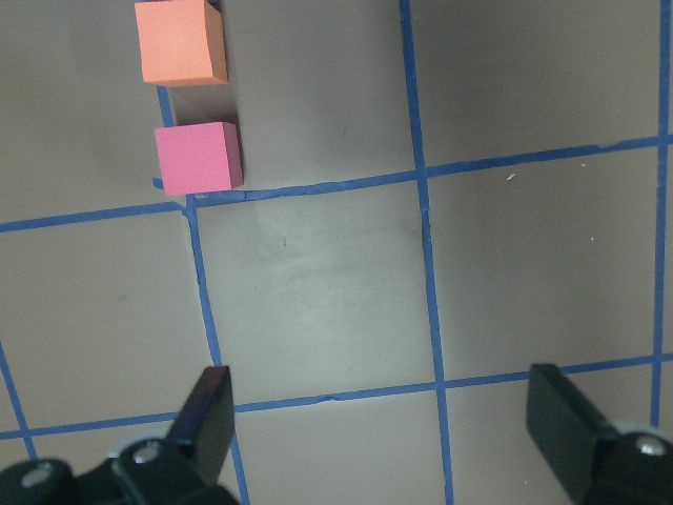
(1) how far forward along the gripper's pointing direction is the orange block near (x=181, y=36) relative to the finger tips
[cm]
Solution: Roughly 28 cm
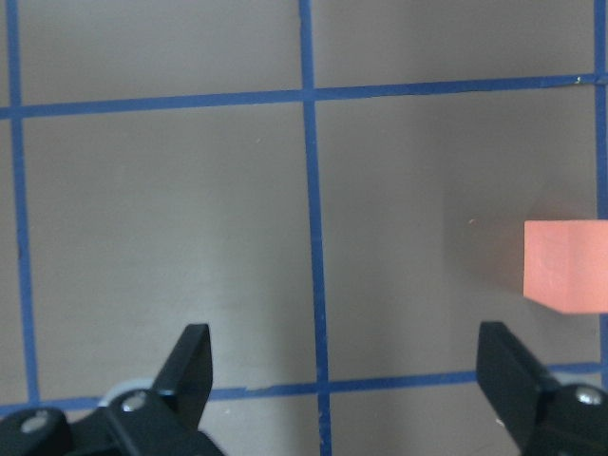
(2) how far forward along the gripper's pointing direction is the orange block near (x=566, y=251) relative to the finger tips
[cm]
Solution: Roughly 16 cm
